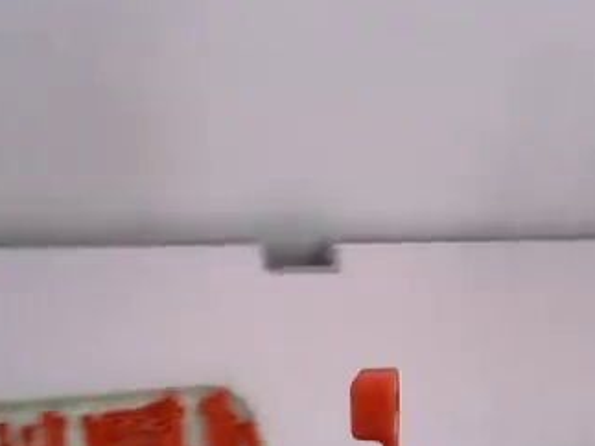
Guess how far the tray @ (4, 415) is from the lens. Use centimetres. about 45 centimetres
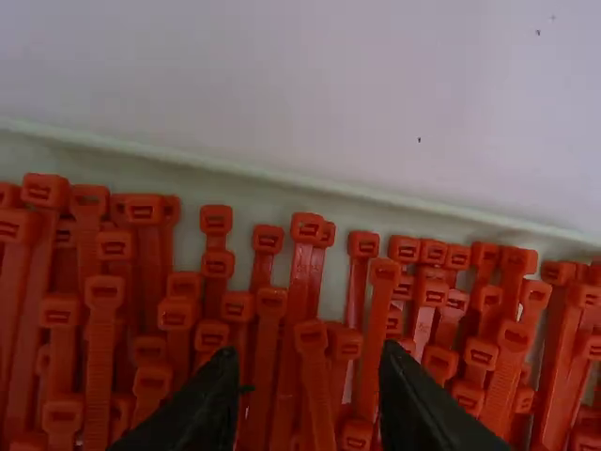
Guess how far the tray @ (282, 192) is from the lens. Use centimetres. about 11 centimetres
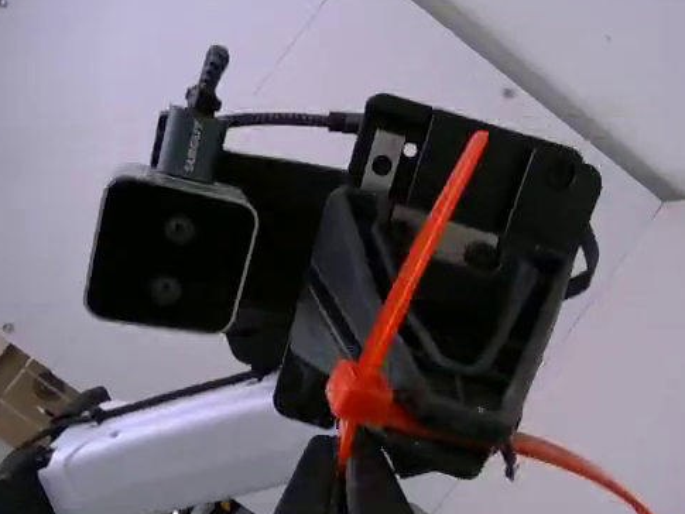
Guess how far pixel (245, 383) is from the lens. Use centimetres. about 29 centimetres
